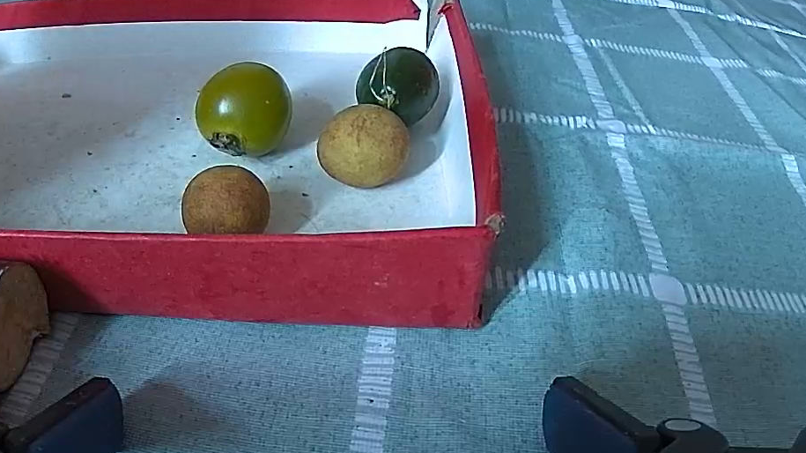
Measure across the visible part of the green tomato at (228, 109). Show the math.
Real size ~ 3.5 cm
Edge pixels: (195, 109), (292, 109)
Size in pixels = 292 - 195 = 97 px
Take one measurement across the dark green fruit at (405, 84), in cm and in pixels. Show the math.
Real size ~ 3.0 cm
Edge pixels: (364, 66), (437, 99)
Size in pixels = sqrt((437 - 364)**2 + (99 - 66)**2) = 80 px
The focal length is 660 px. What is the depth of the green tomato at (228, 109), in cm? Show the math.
Distance from the camera = focal length * real size / size in pixels = 660 * 3.5 / 97 = 23.8 cm
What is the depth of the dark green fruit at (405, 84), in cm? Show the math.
Distance from the camera = focal length * real size / size in pixels = 660 * 3.0 / 80 = 24.8 cm
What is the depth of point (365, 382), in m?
0.164
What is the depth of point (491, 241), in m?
0.157
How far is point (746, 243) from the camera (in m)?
0.206
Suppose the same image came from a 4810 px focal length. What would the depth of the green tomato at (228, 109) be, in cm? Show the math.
Distance from the camera = focal length * real size / size in pixels = 4810 * 3.5 / 97 = 173.6 cm
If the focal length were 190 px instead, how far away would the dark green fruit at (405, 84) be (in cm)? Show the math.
Distance from the camera = focal length * real size / size in pixels = 190 * 3.0 / 80 = 7.1 cm
